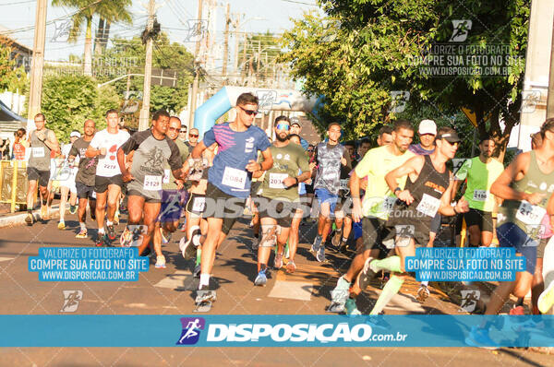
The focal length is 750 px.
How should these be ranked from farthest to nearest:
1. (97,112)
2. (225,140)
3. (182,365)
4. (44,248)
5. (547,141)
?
1. (97,112)
2. (44,248)
3. (225,140)
4. (547,141)
5. (182,365)

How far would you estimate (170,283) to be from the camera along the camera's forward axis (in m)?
8.87

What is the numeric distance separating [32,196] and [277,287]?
7.90m

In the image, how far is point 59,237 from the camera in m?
13.3

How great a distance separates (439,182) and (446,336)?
1.48 metres

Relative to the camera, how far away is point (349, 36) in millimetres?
14773

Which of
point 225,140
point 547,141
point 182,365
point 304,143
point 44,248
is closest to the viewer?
point 182,365

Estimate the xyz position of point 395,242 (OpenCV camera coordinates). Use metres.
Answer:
(1.14, 0.56, 7.15)

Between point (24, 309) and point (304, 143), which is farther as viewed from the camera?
point (304, 143)

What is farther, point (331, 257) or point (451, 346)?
point (331, 257)

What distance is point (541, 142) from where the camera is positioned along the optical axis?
6.65 meters

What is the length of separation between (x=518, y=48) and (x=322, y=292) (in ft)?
20.5

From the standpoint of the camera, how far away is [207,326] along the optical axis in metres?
6.50

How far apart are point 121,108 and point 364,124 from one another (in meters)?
31.6

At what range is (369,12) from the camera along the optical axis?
1498 centimetres

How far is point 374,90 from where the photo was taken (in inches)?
1097

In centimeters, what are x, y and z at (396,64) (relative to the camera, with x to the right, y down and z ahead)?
(225, -225, 1401)

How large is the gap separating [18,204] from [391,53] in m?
9.45

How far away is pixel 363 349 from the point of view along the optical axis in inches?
246

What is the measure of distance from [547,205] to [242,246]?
838cm

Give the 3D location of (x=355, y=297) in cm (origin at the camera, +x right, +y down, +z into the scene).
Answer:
(80, 117, 763)

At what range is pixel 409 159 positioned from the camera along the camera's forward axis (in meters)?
7.43

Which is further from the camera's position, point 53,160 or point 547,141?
point 53,160
